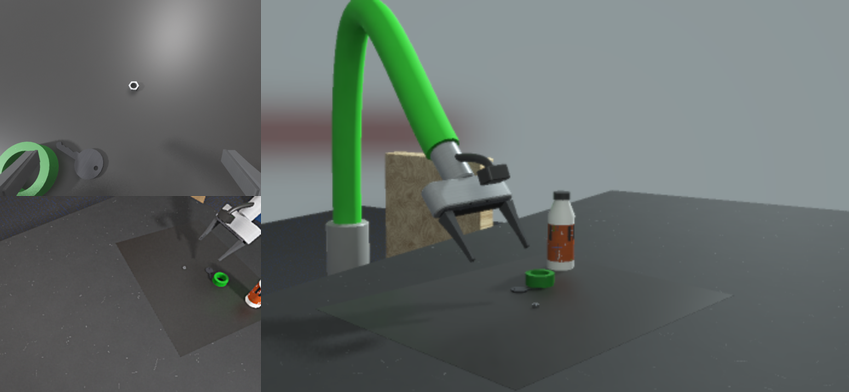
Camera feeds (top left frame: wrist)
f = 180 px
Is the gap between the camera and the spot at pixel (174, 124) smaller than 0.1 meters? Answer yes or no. No
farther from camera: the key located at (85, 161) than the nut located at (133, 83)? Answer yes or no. No
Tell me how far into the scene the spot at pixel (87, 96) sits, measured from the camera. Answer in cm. Around 19.1 centimeters
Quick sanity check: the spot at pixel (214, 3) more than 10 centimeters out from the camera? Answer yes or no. Yes
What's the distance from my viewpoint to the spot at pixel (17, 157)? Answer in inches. Around 6.2 inches
